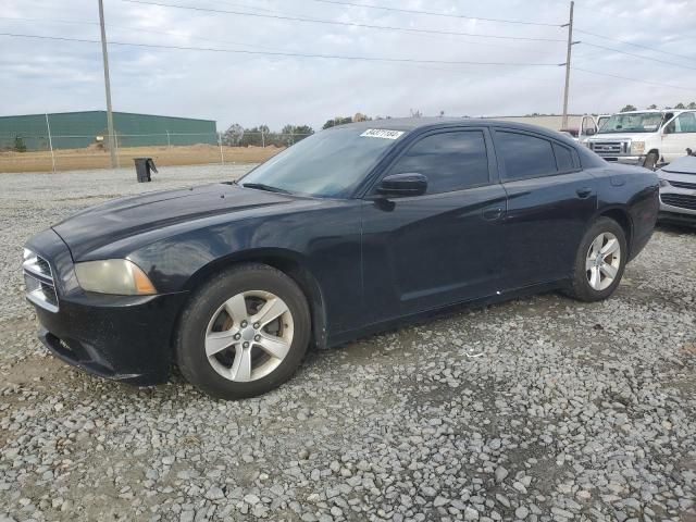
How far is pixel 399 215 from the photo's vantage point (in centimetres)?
341

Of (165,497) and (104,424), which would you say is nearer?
(165,497)

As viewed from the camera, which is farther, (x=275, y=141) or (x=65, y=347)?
(x=275, y=141)

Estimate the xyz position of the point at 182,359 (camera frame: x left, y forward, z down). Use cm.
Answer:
(88, 284, 52)

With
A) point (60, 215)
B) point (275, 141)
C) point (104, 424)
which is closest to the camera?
point (104, 424)

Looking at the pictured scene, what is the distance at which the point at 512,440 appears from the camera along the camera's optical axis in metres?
2.68

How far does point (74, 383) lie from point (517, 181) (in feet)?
10.9

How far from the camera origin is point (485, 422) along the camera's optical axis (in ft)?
9.31

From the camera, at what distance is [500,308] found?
4551 millimetres

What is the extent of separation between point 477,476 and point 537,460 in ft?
1.08

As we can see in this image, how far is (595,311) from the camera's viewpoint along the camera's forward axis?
4512 mm

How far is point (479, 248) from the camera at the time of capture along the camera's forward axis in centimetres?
378

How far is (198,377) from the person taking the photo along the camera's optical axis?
9.41 feet

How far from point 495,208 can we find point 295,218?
1550 mm

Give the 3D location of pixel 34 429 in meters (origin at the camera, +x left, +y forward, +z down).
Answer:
(1.62, 2.76, 0.87)

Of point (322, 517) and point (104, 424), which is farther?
point (104, 424)

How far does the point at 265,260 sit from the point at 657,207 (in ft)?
13.0

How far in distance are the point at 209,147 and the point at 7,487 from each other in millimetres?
43225

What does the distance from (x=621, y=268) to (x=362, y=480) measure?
3515 mm

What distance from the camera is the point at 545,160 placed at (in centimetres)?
432

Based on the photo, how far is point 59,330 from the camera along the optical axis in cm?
284

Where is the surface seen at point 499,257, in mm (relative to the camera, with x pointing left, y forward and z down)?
(-1112, 3920, -28)

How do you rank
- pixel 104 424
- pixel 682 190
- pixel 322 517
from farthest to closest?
1. pixel 682 190
2. pixel 104 424
3. pixel 322 517
